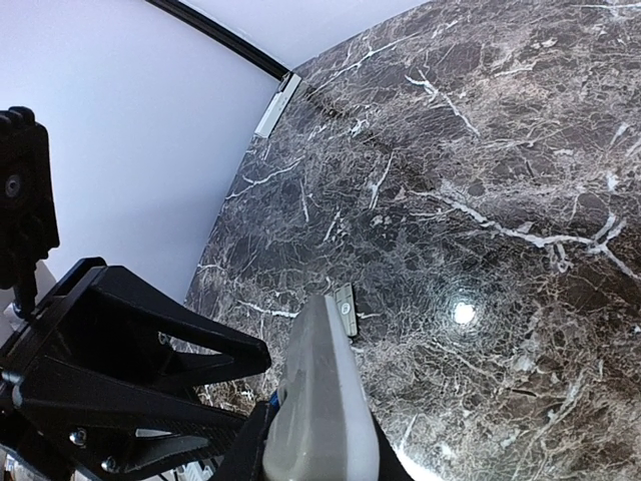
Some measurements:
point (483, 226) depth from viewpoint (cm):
25
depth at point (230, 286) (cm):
56
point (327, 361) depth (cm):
8
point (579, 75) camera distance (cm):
20
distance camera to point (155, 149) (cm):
70
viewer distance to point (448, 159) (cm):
30
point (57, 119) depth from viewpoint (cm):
57
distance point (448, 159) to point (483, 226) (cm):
8
